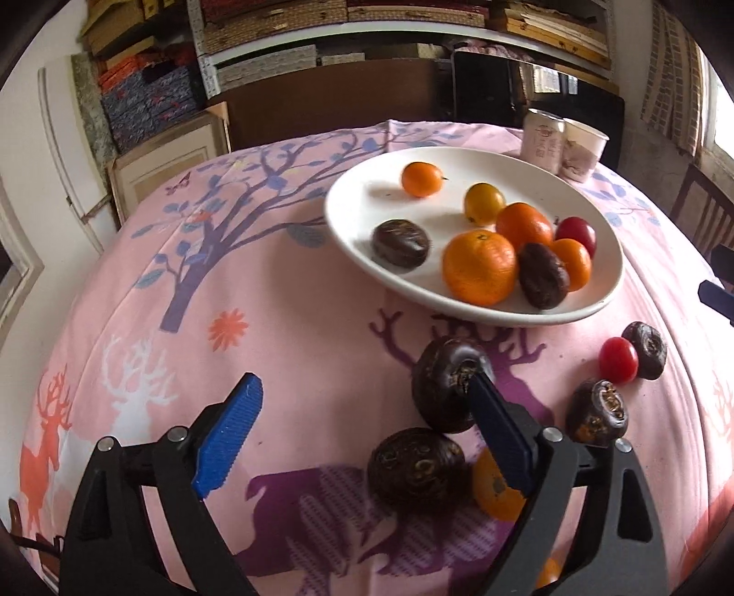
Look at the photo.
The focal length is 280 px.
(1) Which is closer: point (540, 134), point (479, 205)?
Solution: point (479, 205)
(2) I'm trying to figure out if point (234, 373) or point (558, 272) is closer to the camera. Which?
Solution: point (558, 272)
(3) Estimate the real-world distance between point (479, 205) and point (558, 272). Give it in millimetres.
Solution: roughly 97 mm
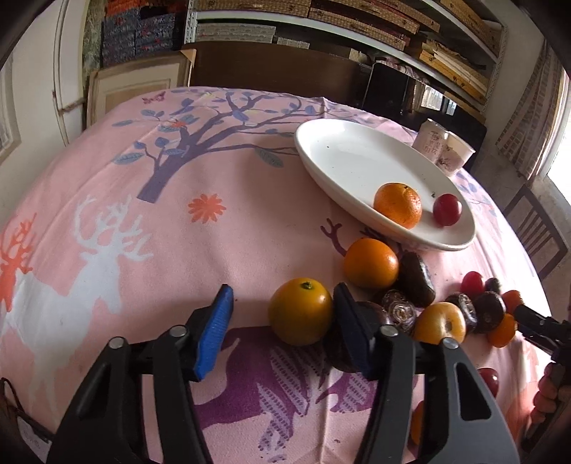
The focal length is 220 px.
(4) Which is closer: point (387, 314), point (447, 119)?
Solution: point (387, 314)
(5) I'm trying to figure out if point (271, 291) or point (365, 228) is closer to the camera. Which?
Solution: point (271, 291)
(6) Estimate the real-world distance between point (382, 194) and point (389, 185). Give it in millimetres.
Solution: roughly 11 mm
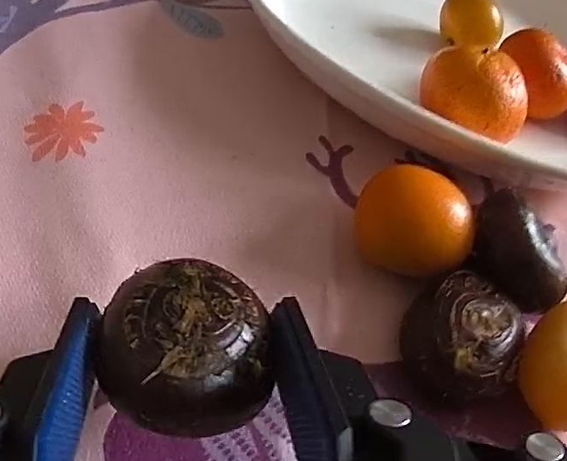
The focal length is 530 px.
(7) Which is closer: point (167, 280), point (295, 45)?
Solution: point (167, 280)
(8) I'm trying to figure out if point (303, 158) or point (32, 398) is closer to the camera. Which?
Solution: point (32, 398)
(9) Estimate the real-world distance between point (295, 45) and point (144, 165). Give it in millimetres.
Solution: roughly 75 mm
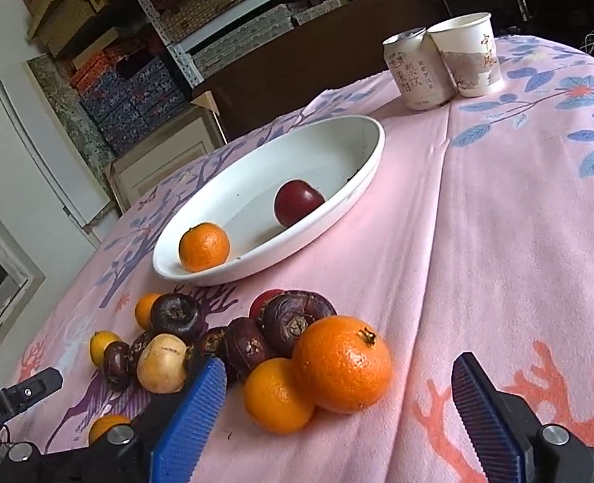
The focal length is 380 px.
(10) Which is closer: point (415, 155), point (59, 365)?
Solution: point (415, 155)
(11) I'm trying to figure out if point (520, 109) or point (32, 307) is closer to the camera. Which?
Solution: point (520, 109)
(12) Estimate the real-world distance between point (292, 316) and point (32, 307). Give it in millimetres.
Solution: roughly 1424 mm
